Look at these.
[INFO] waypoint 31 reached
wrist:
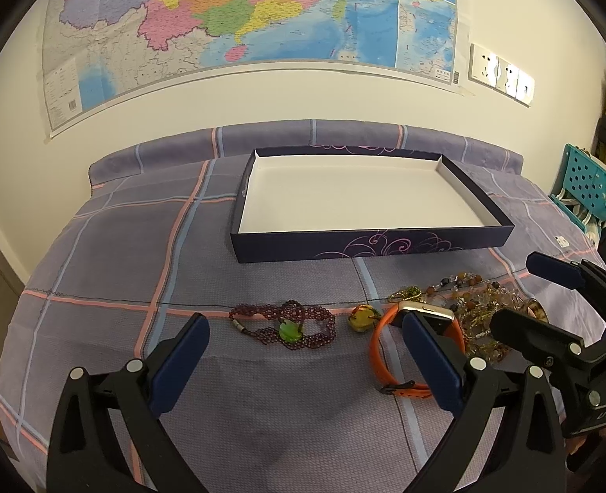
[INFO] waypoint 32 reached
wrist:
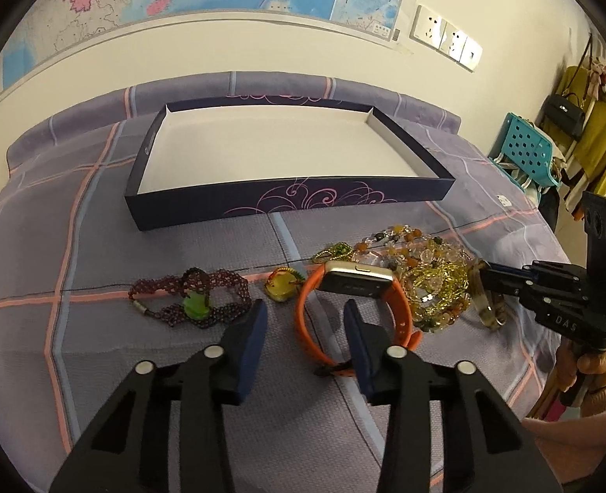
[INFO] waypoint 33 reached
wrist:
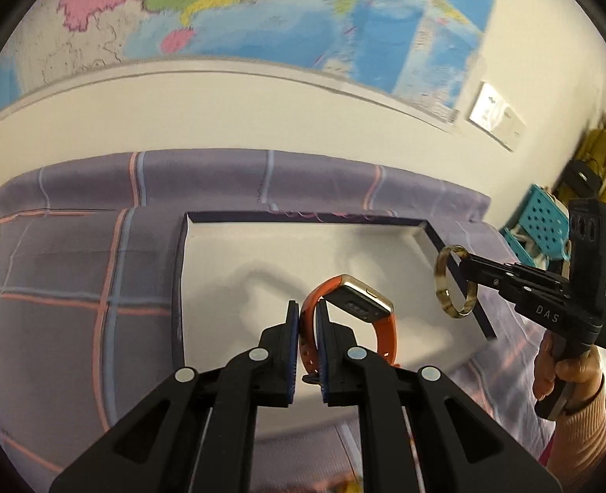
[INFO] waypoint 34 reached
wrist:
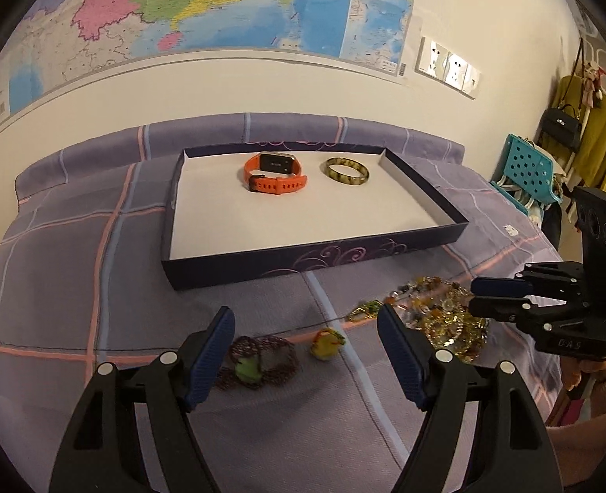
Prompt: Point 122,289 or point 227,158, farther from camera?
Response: Point 227,158.

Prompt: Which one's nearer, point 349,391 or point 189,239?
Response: Point 349,391.

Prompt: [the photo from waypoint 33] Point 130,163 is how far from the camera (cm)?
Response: 21.6cm.

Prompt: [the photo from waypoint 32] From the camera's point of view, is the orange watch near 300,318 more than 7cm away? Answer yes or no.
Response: Yes.

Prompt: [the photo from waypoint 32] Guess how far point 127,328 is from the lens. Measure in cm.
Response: 10.0cm.

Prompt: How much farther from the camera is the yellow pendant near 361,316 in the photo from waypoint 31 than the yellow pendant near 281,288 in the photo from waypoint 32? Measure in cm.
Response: 2.2cm.

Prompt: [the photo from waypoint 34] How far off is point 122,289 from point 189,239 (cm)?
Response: 7.2cm.

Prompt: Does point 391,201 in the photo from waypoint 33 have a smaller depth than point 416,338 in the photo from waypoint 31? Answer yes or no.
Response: No.

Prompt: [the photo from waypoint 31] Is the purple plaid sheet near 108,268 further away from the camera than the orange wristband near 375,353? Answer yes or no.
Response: Yes.

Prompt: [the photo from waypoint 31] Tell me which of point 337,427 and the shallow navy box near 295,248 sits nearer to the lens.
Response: Point 337,427.

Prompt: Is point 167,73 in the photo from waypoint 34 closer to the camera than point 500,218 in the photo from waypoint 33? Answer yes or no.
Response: Yes.

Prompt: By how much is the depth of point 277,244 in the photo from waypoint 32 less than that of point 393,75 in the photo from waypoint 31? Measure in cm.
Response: 17.2cm.

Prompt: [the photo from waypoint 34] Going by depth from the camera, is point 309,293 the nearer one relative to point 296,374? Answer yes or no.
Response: No.

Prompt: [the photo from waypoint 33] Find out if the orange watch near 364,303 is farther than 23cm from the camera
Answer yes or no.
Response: No.

